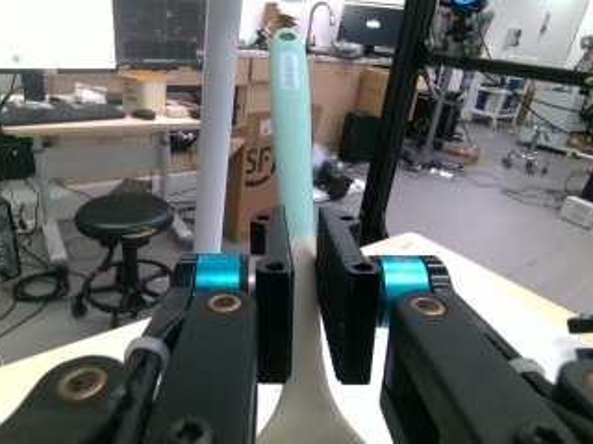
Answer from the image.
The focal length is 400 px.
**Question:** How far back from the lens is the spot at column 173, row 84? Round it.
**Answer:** 1.9 m

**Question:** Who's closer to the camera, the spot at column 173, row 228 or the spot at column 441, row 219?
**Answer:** the spot at column 173, row 228

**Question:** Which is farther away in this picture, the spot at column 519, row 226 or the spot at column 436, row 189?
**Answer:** the spot at column 436, row 189

